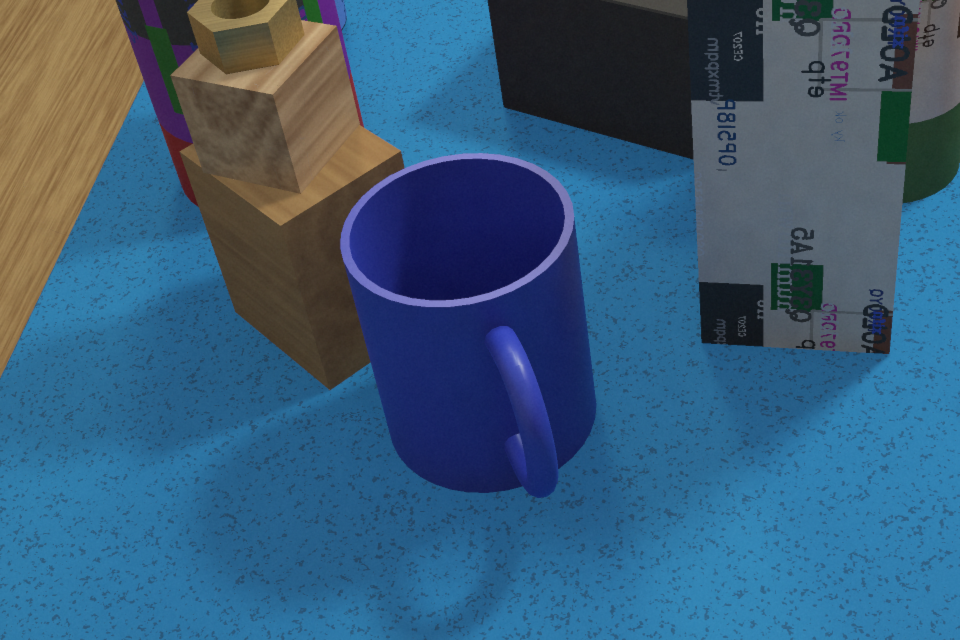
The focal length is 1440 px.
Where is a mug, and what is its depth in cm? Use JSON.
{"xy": [466, 342], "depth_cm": 45.2}
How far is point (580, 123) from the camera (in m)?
0.645
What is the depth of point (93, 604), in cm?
49.1
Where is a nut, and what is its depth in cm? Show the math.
Position in the image: (247, 35)
Edge pixels: (195, 37), (302, 37)
Size in pixels = 302 - 195 = 107 px
Actual size: about 3.6 cm
Distance = focal length * actual size / size in pixels = 1440 * 3.6 / 107 = 48.4 cm
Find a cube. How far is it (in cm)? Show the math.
Position in the image: (271, 113)
Edge pixels: (191, 136), (352, 93)
Size in pixels = sqrt((352 - 191)^2 + (136 - 93)^2) = 167 px
Actual size: about 5.9 cm
Distance = focal length * actual size / size in pixels = 1440 * 5.9 / 167 = 50.9 cm
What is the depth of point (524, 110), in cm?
66.1
